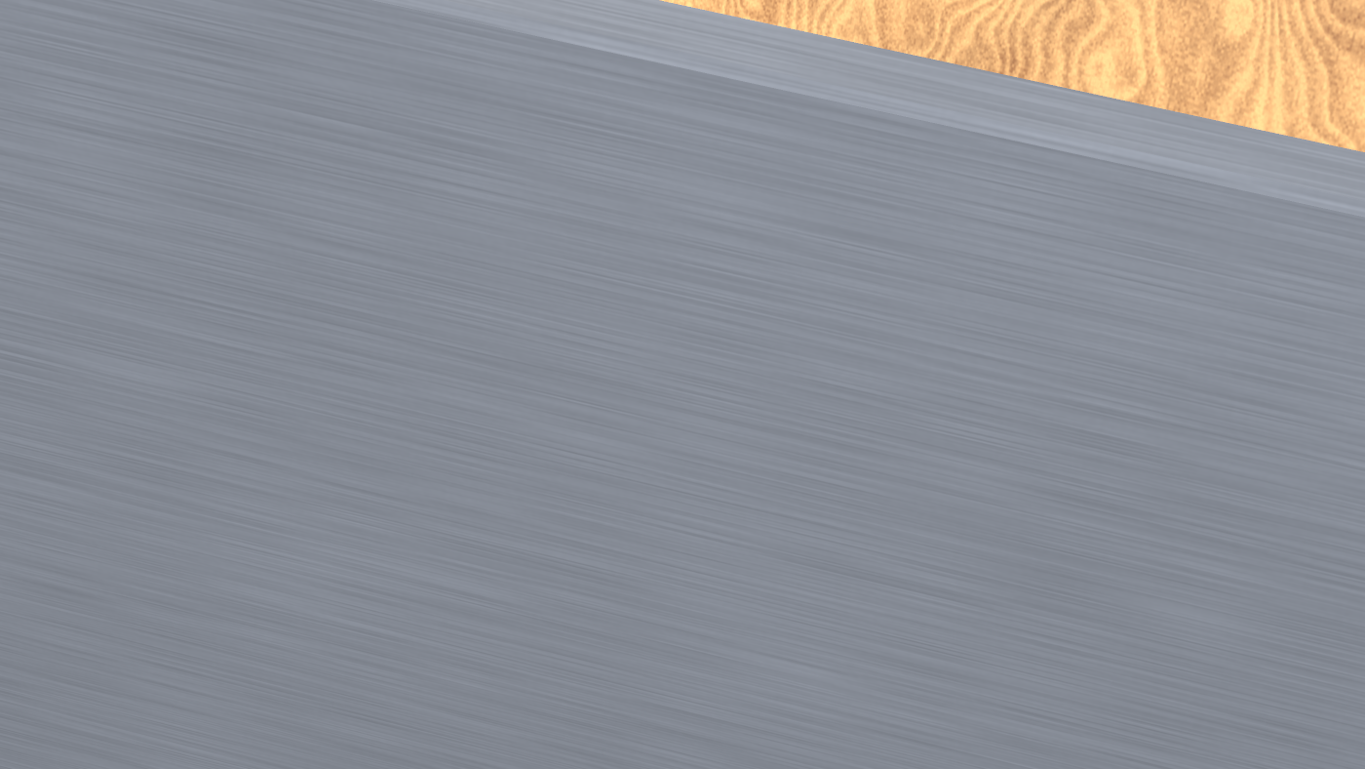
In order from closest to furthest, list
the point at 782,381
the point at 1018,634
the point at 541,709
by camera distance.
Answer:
1. the point at 782,381
2. the point at 1018,634
3. the point at 541,709

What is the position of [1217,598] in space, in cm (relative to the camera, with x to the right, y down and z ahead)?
(5.6, 2.2, 29.9)

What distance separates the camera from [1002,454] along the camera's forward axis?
29.0 cm

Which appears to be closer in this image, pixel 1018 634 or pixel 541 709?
pixel 1018 634

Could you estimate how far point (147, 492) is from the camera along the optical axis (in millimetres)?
335

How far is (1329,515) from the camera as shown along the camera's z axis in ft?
0.933

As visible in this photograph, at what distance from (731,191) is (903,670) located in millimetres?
76

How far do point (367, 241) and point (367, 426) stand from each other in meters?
0.031

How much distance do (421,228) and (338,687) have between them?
90 millimetres

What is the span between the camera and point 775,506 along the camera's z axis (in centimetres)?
30.6

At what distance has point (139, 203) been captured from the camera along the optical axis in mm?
295

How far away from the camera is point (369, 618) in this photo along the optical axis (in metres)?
0.343

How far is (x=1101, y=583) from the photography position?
0.991 feet

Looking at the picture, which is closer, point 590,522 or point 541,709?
point 590,522

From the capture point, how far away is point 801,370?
11.35 inches

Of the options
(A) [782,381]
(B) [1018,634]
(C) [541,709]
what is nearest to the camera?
(A) [782,381]

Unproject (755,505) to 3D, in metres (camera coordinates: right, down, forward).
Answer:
(0.008, 0.013, 0.307)

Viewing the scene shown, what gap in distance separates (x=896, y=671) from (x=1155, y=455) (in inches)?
2.06

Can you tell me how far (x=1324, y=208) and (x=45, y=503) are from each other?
16.3 centimetres

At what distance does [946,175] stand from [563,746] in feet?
0.389

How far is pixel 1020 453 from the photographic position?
0.289 metres

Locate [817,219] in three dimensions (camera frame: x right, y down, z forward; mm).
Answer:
(13, -16, 271)

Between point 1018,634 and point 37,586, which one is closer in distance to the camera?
point 1018,634
